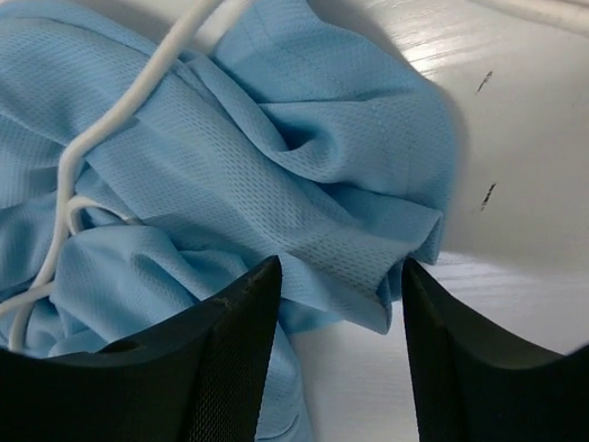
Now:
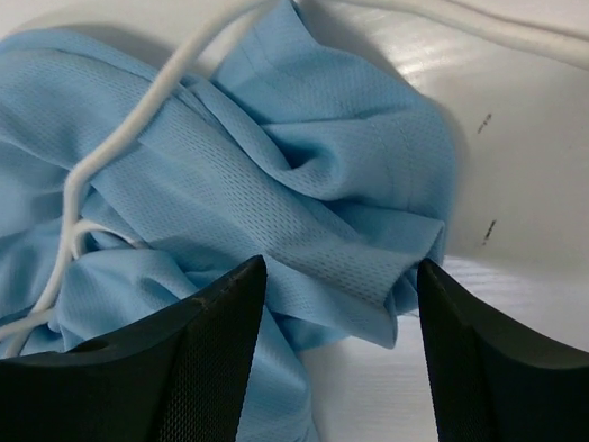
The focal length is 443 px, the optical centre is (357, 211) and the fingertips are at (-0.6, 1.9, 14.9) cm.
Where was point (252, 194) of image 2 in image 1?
[248, 175]
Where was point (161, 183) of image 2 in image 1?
[156, 161]
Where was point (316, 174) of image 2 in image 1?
[313, 156]
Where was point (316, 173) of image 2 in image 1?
[313, 155]
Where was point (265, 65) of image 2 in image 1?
[266, 42]
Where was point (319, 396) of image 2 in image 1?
[311, 378]
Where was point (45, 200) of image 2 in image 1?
[39, 175]
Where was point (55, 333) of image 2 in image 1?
[55, 308]
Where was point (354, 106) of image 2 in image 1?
[355, 87]
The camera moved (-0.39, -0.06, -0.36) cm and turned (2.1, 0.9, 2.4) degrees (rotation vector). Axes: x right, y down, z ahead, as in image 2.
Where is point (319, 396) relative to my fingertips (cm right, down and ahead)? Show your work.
In image 1: (311, 378)
Lens distortion: small
Corrected for the turn = (311, 378) rotated by (-2.1, -0.9, -2.4) degrees = (311, 399)
Shift in x = 311 - 319 = -8 px, too small to triangulate
Estimated depth ≈ 20.0 cm
Right of the camera = (x - centre x) · depth / focal length = (319 - 357) · 20.0 / 443 = -1.7 cm
Down from the camera = (y - centre y) · depth / focal length = (396 - 211) · 20.0 / 443 = 8.4 cm
From the fingertips = (right, down, depth) - fingertips = (-1.7, 8.4, 20.0) - (-0.6, 1.9, 14.9) = (-1.1, 6.5, 5.1) cm
Between the fingers? no
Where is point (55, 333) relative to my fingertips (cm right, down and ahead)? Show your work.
In image 1: (55, 308)
Lens distortion: small
Corrected for the turn = (55, 308) rotated by (-2.1, -0.9, -2.4) degrees = (47, 339)
Shift in x = 47 - 55 = -8 px, too small to triangulate
Estimated depth ≈ 21.2 cm
Right of the camera ≈ -14.7 cm
Down from the camera ≈ 5.9 cm
From the fingertips = (right, down, depth) - fingertips = (-14.7, 5.9, 21.2) - (-0.6, 1.9, 14.9) = (-14.1, 4.0, 6.3) cm
Between the fingers? no
